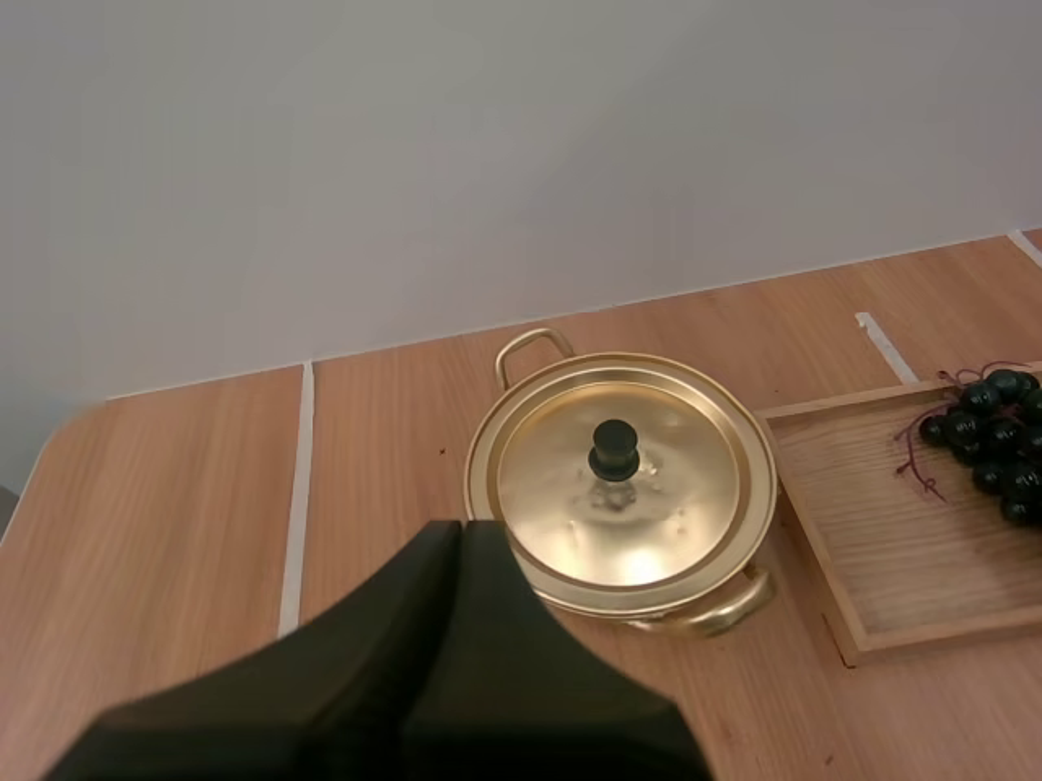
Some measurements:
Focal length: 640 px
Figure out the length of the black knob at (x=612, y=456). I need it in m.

0.034 m end to end.

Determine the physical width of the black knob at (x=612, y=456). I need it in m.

0.023 m wide.

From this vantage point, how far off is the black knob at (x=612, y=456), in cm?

32.9 cm, roughly.

